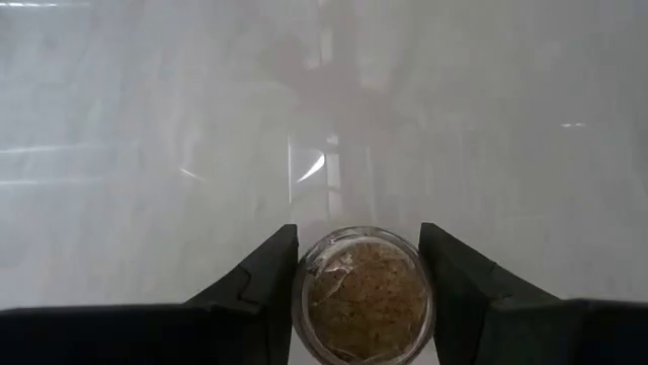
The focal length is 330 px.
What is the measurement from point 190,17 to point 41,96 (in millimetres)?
78

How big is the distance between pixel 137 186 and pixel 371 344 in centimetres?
12.0

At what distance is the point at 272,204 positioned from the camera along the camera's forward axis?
5.53 inches

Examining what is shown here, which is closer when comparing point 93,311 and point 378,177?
point 93,311

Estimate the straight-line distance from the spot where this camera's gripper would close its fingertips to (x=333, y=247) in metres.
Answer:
0.03

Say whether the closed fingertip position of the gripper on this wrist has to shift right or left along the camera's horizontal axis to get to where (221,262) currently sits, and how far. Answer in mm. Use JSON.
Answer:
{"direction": "left", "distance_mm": 54}

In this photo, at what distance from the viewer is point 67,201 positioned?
0.463 ft

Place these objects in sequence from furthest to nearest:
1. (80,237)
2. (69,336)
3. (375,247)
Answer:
(80,237), (375,247), (69,336)

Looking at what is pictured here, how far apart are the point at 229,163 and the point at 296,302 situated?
0.269 ft

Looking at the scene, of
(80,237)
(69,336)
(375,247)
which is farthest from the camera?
(80,237)

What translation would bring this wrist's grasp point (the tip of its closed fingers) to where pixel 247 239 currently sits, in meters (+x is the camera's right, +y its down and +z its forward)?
(-0.043, 0.004, 0.028)

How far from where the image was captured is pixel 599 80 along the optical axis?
0.492ft

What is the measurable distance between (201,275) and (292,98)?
0.280ft

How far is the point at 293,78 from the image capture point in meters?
0.15

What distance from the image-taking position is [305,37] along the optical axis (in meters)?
0.15

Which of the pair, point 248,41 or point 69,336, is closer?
point 69,336

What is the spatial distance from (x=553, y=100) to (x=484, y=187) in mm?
53

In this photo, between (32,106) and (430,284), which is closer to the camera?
(430,284)

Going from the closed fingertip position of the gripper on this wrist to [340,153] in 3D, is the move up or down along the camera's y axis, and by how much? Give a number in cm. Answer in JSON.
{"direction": "up", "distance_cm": 3.3}

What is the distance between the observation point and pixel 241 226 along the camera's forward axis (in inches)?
5.46

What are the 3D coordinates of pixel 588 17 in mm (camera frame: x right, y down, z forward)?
(126, -80, 156)

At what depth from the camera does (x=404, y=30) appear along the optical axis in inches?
6.12

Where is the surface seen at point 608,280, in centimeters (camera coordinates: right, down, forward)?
(11.6, 3.9, 13.4)

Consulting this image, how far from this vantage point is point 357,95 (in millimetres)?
149

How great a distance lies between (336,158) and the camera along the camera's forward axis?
0.14 meters

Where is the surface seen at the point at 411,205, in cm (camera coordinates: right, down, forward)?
(3.6, 0.8, 14.0)

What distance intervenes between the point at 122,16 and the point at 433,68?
0.15 metres
